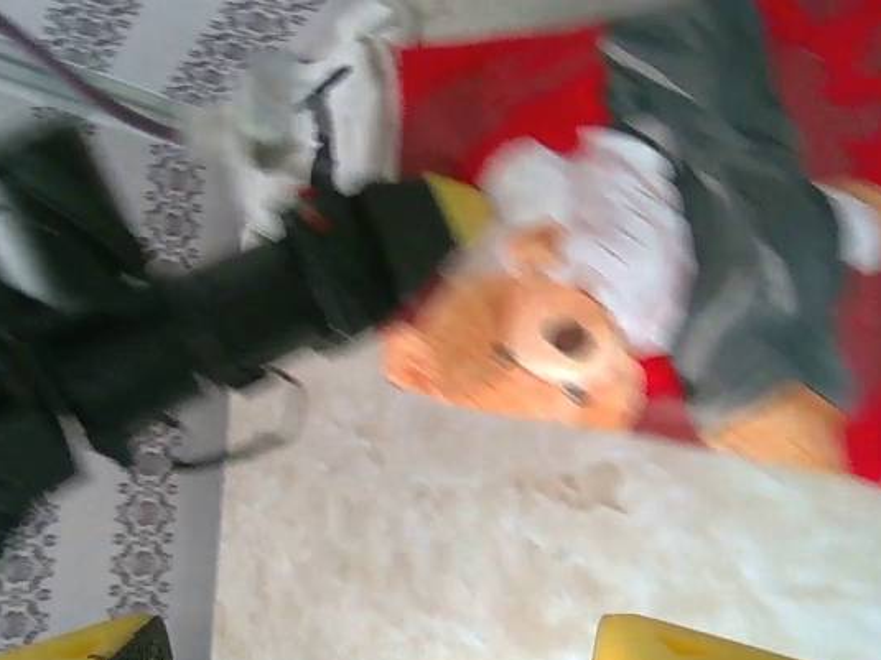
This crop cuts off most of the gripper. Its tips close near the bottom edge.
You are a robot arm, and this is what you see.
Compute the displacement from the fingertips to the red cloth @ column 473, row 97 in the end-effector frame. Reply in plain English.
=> The red cloth is 4.7 cm to the right, 6.9 cm up and 27.7 cm forward.
